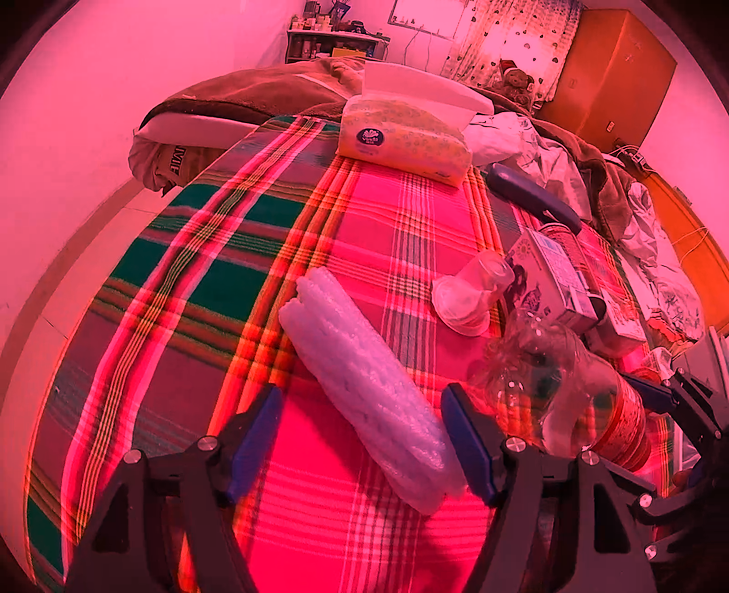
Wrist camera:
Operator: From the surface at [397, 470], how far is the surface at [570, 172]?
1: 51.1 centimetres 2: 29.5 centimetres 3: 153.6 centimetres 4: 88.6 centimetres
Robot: 4
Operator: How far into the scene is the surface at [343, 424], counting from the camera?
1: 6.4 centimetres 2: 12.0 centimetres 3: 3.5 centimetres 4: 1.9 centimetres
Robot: 2
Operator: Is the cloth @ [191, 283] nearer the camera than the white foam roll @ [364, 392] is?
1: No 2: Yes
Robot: 1
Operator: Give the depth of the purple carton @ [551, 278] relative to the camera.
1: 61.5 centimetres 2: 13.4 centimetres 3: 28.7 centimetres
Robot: 2
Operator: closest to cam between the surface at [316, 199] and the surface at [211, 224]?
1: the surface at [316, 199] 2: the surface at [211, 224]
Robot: 2
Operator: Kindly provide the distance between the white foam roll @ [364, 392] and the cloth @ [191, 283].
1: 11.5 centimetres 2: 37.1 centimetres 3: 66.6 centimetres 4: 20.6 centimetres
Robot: 1
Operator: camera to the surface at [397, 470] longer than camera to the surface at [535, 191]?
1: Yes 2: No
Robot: 2
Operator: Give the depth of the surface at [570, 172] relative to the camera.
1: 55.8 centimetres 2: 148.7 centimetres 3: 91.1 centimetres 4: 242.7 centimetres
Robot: 1
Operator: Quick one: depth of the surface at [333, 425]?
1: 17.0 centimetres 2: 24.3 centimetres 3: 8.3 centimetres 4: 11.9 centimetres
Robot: 4
